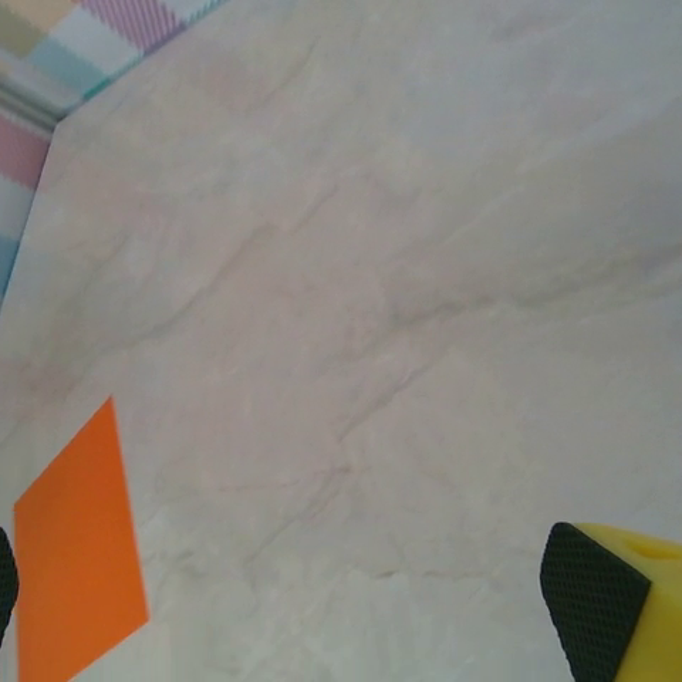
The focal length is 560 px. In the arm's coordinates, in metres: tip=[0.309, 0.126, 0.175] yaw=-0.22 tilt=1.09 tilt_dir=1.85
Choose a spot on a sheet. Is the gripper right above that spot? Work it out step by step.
Sheet: pixel (78, 556)
Spot straight below the gripper: (587, 575)
Offset right in the picture ≈ -0.377 m
Offset up in the picture ≈ 0.026 m
Picture right, in the arm's axes = (cos(yaw), sin(yaw)) = (cos(-0.22), sin(-0.22)) = (0.976, -0.218)
Picture up, in the arm's axes = (-sin(yaw), cos(yaw)) = (0.218, 0.976)
Move = offset right × picture right + offset up × picture up = -0.377 × (0.976, -0.218) + 0.026 × (0.218, 0.976) = (-0.362, 0.108) m
Target = tip + move = (0.309, 0.126) + (-0.362, 0.108) = (-0.053, 0.234) m
Distance to move = √((-0.362)² + 0.108²) = 0.378 m
Lined up (within 0.02 m)? 0.378 ≥ 0.02, so no
